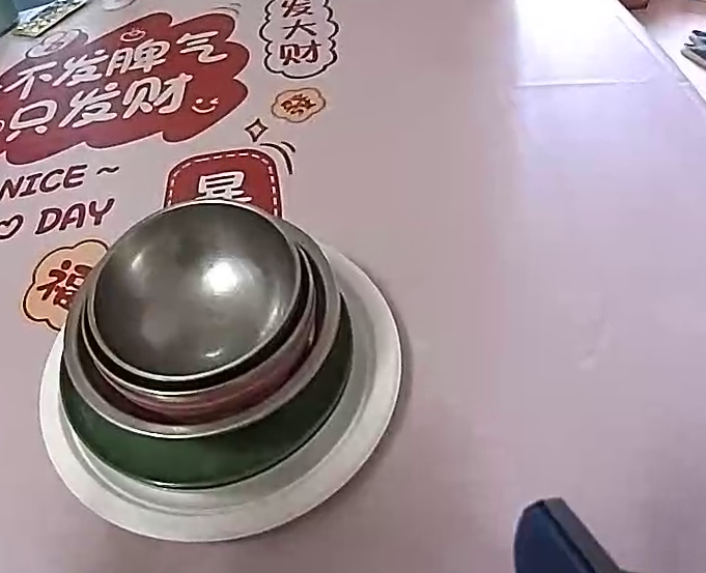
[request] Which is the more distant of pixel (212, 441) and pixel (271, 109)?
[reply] Pixel (271, 109)
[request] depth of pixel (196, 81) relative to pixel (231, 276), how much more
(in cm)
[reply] 30.2cm
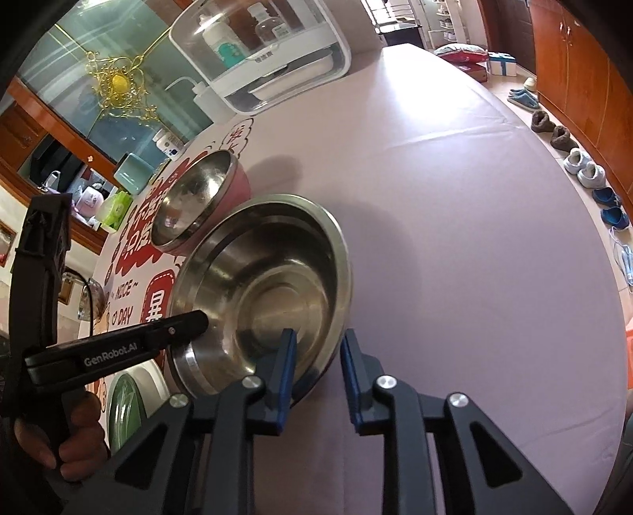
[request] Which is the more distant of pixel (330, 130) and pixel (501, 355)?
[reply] Pixel (330, 130)
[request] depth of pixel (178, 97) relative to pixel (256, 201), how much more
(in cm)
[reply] 30.2cm
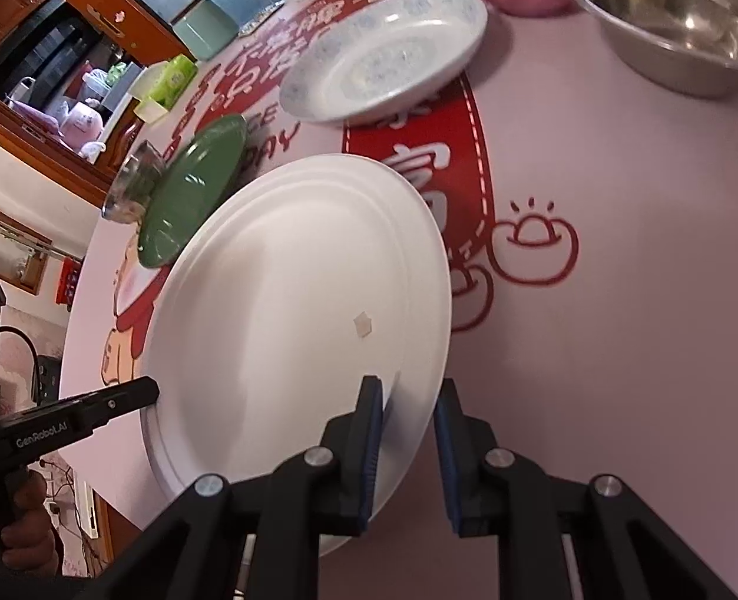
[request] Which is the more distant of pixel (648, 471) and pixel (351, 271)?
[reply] Pixel (351, 271)
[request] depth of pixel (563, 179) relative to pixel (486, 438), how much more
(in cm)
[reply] 6.5cm
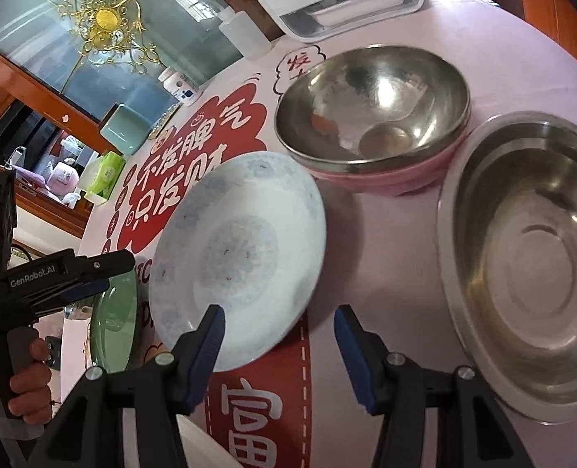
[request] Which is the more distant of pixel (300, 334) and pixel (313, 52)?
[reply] Pixel (313, 52)
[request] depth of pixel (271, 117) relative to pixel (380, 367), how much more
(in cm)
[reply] 20.5cm
